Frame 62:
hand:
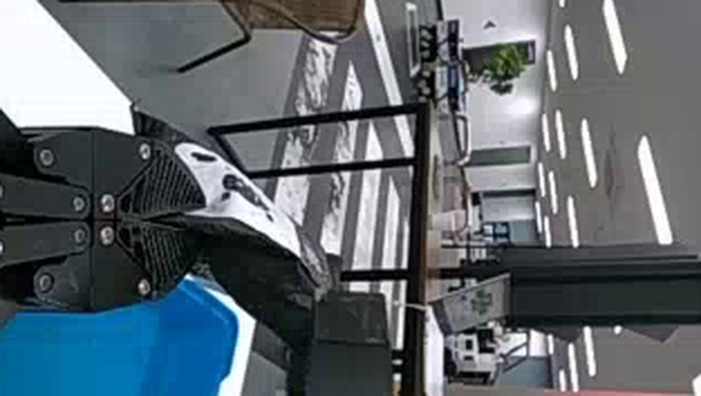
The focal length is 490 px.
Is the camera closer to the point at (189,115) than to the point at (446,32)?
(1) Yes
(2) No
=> (1) Yes
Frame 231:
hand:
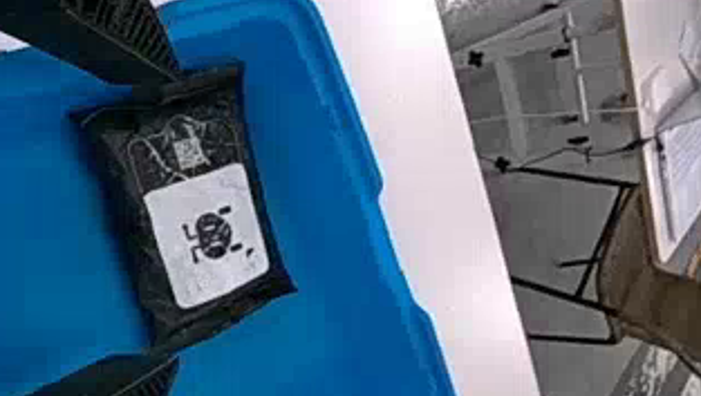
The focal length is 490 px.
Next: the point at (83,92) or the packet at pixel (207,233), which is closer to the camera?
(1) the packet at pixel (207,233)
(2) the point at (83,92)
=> (2) the point at (83,92)
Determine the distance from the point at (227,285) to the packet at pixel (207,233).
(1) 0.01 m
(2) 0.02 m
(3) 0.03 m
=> (3) 0.03 m
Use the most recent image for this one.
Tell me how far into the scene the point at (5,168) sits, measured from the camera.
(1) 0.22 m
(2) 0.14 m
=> (1) 0.22 m
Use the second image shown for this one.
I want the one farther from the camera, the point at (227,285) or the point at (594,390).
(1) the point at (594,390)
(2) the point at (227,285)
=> (1) the point at (594,390)
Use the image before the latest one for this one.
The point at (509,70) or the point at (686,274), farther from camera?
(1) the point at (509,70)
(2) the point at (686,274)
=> (1) the point at (509,70)
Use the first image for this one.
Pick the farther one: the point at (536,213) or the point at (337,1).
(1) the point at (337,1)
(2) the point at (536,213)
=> (2) the point at (536,213)
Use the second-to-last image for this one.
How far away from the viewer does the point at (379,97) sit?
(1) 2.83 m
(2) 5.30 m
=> (2) 5.30 m
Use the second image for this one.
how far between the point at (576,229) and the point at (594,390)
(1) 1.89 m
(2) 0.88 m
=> (2) 0.88 m
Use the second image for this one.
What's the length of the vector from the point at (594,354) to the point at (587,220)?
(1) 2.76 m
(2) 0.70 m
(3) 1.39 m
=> (2) 0.70 m
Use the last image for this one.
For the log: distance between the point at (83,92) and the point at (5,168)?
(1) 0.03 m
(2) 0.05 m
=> (2) 0.05 m
